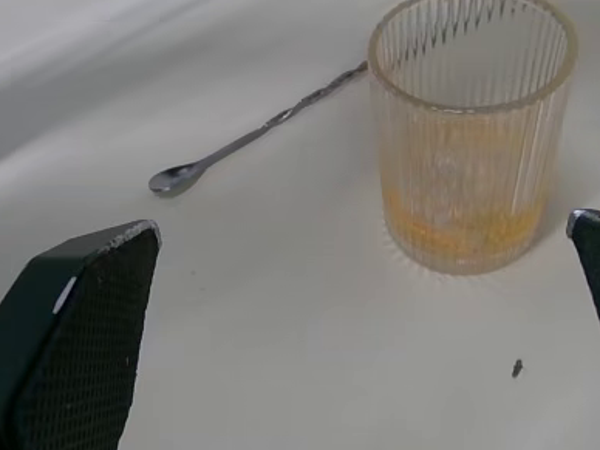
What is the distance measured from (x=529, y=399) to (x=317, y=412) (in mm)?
77

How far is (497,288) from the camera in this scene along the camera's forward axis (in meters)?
0.251

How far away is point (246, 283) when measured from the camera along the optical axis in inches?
10.62

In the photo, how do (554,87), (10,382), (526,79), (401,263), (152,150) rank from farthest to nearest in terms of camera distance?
(152,150)
(401,263)
(526,79)
(554,87)
(10,382)

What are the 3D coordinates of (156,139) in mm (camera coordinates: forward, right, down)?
(332, -78, -47)

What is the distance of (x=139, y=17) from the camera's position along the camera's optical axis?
0.406 metres

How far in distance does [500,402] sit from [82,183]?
0.227 metres

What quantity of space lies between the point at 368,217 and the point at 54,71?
23.2cm

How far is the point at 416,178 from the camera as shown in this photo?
0.730ft

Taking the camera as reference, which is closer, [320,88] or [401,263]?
[401,263]

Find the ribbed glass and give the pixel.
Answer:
(473,126)

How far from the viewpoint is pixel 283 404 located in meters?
0.235

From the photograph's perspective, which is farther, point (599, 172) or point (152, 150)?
point (152, 150)

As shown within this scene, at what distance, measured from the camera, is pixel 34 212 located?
0.312 m

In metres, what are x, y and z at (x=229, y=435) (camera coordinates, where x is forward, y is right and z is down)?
(0.230, -0.026, 0.078)

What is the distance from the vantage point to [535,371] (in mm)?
227

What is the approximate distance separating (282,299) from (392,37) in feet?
0.382

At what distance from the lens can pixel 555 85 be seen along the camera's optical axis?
0.187 meters
